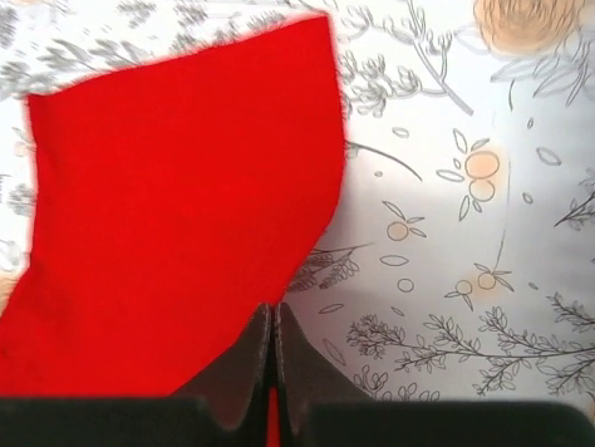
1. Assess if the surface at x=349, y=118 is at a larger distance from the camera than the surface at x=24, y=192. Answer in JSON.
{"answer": false}
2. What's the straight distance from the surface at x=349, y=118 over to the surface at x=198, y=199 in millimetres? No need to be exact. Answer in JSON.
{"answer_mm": 79}
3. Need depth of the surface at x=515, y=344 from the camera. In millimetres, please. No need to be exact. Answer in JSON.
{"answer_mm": 193}
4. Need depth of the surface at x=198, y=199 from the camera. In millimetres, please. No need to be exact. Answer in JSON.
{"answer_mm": 234}
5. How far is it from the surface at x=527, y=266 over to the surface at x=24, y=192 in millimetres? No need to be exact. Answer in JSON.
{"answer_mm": 252}
